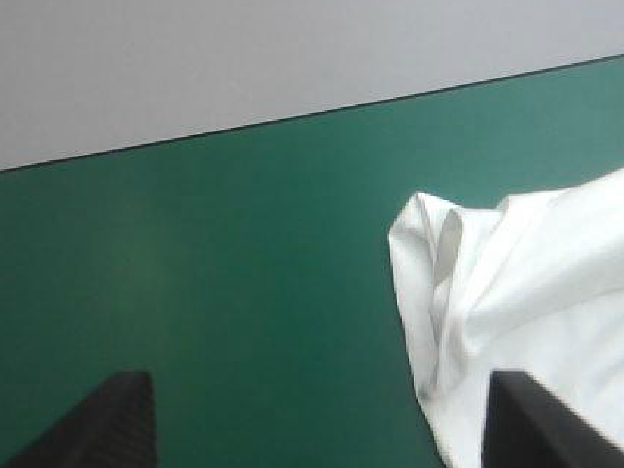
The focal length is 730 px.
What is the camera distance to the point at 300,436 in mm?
371

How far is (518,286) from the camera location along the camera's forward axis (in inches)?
14.07

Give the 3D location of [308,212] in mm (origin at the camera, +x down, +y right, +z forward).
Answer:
(-12, -2, 421)

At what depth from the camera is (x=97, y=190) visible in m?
0.454

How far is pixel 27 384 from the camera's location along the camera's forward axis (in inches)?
16.15

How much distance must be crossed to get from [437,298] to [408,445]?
75 mm

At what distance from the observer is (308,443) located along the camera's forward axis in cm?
36.9

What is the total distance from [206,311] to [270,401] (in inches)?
2.50

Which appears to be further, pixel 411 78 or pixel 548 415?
pixel 411 78

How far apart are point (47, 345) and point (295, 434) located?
0.505ft

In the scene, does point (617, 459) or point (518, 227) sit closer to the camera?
point (617, 459)

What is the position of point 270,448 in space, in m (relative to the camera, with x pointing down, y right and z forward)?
(0.109, -0.021, 0.371)

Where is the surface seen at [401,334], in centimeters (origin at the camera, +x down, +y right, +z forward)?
(5.3, 4.7, 38.2)

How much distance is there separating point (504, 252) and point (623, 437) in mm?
102

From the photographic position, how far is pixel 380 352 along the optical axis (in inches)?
14.98

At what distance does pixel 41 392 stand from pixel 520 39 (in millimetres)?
346

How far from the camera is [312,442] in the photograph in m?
0.368

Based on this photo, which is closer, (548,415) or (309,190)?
(548,415)

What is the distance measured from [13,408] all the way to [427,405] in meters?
0.226

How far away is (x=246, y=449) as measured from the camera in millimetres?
373

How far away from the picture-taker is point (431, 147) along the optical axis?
1.390ft
